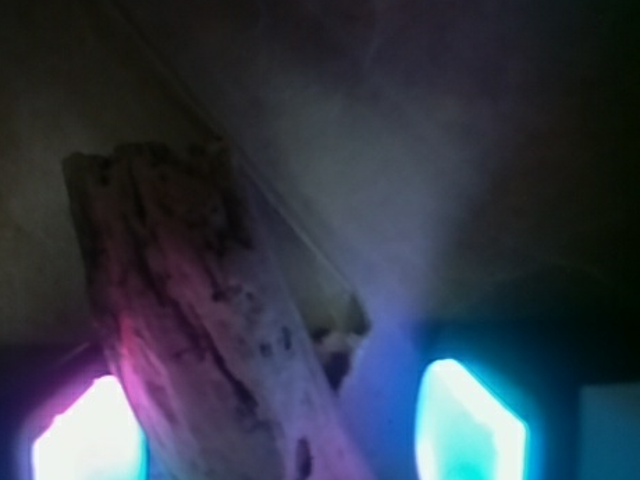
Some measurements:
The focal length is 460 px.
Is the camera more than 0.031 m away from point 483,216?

yes

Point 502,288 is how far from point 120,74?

About 0.061 m.

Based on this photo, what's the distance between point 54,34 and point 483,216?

About 0.063 m, straight-line.

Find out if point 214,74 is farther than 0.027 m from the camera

yes

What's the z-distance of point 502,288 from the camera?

It's roughly 0.068 m from the lens.

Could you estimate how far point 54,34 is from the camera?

The camera is 0.055 m from point 54,34.

